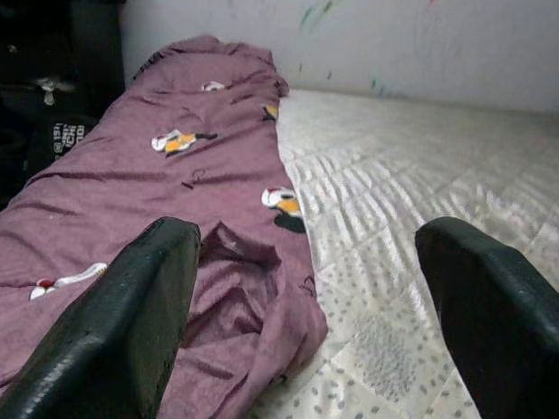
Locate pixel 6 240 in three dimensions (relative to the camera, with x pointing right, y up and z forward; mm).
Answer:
(-339, -38, 463)

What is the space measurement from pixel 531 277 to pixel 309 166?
0.735 m

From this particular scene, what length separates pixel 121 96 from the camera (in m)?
1.015

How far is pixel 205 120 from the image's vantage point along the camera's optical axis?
0.864m

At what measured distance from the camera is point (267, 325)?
0.303m

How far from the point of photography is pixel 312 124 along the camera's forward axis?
1.051m

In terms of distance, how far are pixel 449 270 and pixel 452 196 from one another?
0.722 meters

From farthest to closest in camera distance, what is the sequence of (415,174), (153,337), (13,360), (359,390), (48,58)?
(48,58), (415,174), (359,390), (13,360), (153,337)

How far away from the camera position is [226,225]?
0.358 meters

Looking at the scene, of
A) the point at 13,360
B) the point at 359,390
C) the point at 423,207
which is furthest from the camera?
the point at 423,207

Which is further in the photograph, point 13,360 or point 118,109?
point 118,109

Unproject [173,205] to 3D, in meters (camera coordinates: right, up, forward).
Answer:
(-0.158, 0.006, 0.554)

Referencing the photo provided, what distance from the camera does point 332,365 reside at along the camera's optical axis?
1.207ft

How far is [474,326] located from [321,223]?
0.524 metres

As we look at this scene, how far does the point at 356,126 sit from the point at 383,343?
0.803 metres

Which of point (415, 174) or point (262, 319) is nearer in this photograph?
point (262, 319)

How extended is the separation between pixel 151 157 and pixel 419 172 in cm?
57.2

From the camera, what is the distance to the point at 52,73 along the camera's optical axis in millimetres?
1046

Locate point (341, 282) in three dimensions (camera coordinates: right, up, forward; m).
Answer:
(0.079, -0.094, 0.478)

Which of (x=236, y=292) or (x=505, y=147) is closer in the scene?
(x=236, y=292)

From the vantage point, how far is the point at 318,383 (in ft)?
1.145

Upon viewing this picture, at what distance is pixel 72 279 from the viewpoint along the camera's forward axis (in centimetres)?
39.7

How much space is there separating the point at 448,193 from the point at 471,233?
0.734 metres
